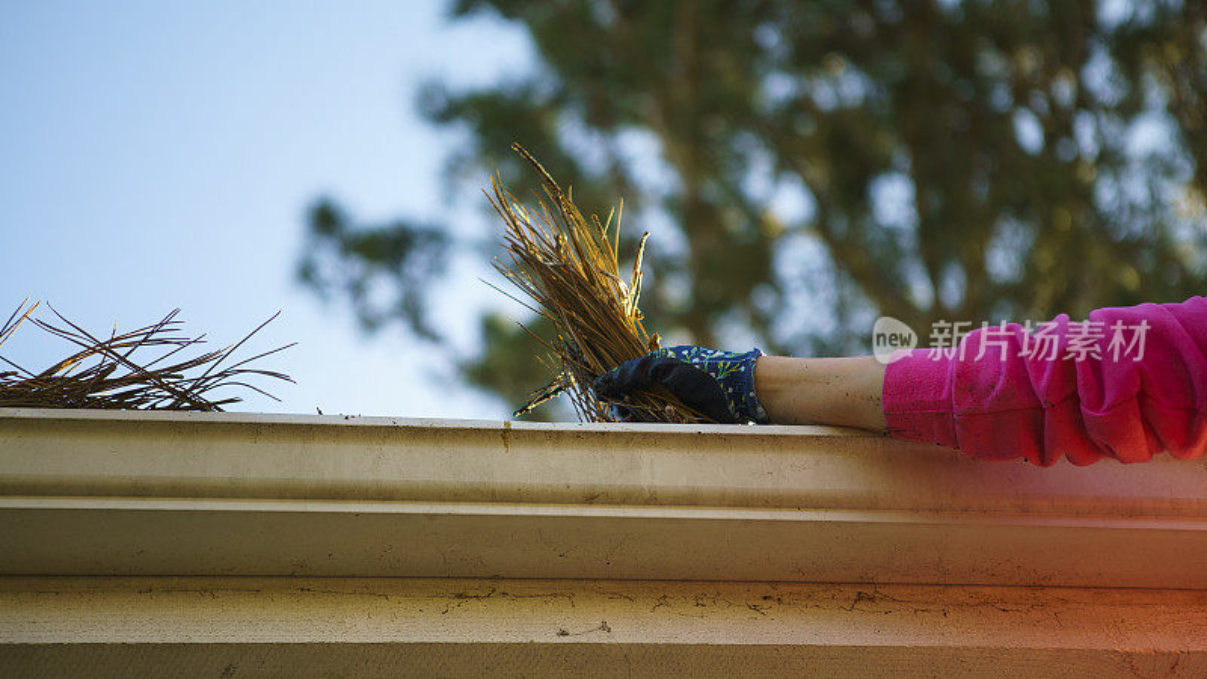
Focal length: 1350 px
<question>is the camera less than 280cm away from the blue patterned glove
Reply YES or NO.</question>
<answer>YES</answer>
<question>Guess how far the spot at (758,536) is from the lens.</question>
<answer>115.7cm</answer>
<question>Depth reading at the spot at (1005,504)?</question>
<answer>115.5cm</answer>
